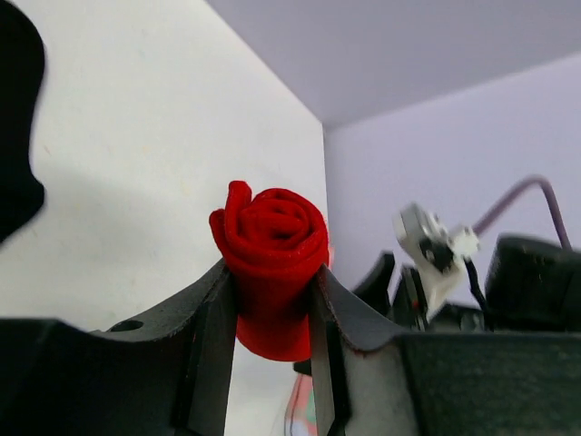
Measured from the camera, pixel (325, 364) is three centimetres away.
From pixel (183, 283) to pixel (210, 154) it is nineteen centimetres.
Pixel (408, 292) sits twenty-eight centimetres from the camera.
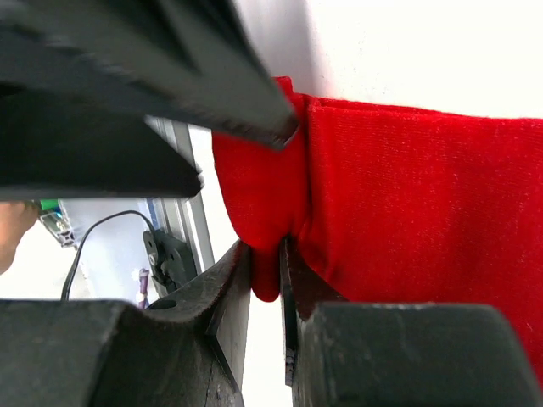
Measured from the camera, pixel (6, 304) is three centimetres away.
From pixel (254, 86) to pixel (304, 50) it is four centimetres.
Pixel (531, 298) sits nine centimetres from the camera.
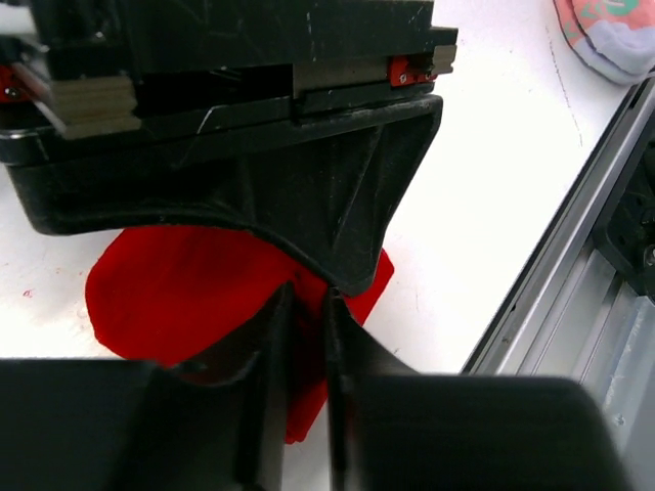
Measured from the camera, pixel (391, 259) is twenty centimetres away.
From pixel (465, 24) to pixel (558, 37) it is nine centimetres.
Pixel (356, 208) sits thirteen centimetres from the camera.
